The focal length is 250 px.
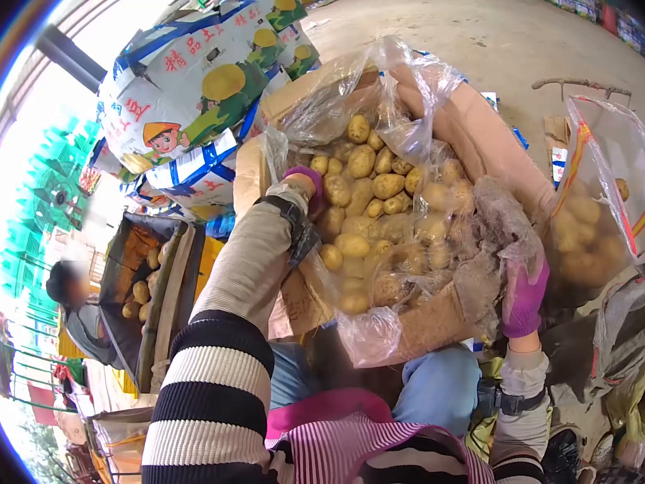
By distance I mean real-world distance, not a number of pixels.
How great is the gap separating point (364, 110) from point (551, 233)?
53.4 cm

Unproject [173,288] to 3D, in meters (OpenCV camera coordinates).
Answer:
(-0.309, 0.089, 0.439)

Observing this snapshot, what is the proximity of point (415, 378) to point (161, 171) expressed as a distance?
2.634 feet

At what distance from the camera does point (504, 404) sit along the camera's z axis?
0.751ft

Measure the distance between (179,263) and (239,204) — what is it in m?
0.179

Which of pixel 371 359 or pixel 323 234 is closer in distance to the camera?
pixel 371 359

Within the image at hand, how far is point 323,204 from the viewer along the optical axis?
0.591 metres

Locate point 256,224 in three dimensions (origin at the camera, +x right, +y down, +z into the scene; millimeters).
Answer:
(-82, -22, 301)

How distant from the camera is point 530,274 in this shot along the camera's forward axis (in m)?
0.210

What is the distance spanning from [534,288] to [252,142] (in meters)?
0.570

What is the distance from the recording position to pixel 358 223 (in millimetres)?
565

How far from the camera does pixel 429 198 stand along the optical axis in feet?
1.542

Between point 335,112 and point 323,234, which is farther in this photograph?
point 323,234

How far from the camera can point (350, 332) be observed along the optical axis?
335 millimetres

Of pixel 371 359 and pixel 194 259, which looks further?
pixel 194 259

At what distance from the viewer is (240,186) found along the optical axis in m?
0.468

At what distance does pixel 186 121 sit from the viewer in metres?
0.423

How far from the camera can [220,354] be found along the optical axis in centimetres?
17.6

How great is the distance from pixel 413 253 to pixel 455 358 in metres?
0.204

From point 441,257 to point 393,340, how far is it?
0.641 feet

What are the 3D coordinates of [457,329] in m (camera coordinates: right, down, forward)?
(0.193, 0.124, 0.302)
